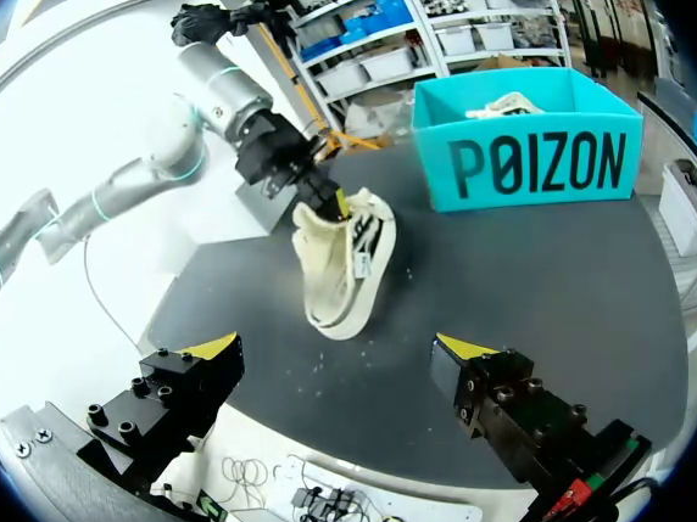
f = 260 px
depth order the spot at 207,365 vs the spot at 408,214 - farther:
The spot at 408,214.
more remote of the spot at 293,342 and the spot at 157,376:
The spot at 293,342.
farther of the spot at 213,443 and the spot at 556,179:
The spot at 213,443.
depth reading for the spot at 316,414:
28.4 cm.
distance the spot at 213,443 to the spot at 293,342:
131.5 cm.
est. distance the spot at 207,365 to the spot at 316,414:
26.5 cm.
